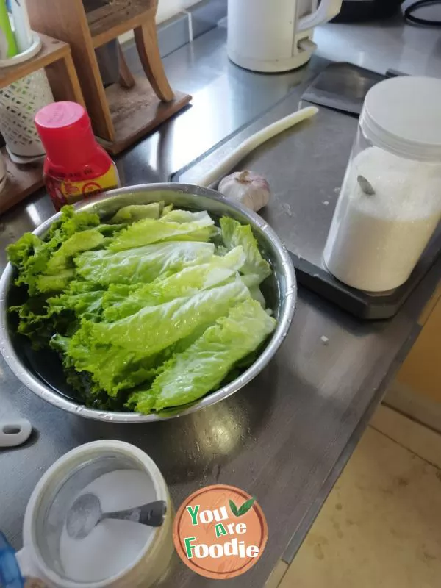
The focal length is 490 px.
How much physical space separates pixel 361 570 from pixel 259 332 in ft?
3.21

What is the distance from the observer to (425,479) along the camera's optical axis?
1.34 meters

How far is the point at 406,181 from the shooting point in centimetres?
57

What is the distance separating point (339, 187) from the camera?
853mm

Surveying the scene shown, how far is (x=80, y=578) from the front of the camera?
1.49 feet

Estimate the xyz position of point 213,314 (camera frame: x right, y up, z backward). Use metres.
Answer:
(-0.01, -0.02, -0.57)

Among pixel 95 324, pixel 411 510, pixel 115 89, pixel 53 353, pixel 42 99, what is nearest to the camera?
pixel 95 324

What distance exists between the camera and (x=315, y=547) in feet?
4.16

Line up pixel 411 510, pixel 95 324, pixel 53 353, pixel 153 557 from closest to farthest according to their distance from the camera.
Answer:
pixel 153 557, pixel 95 324, pixel 53 353, pixel 411 510

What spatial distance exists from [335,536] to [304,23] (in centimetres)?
123

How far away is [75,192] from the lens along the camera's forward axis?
698 millimetres

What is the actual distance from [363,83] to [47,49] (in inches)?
25.7

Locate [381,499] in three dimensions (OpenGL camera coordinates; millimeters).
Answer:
(435, -556, -1323)

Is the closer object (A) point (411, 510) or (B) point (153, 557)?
(B) point (153, 557)

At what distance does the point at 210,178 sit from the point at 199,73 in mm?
459

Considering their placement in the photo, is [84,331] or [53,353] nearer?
[84,331]

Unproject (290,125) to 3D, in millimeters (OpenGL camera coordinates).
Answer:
(136, 327, -947)

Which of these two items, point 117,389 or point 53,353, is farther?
point 53,353

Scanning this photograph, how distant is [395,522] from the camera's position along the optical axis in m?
1.28

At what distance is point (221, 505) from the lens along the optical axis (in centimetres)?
54

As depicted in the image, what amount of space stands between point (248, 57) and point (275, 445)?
0.88 m

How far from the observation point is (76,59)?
0.81 m

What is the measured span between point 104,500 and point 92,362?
139 mm
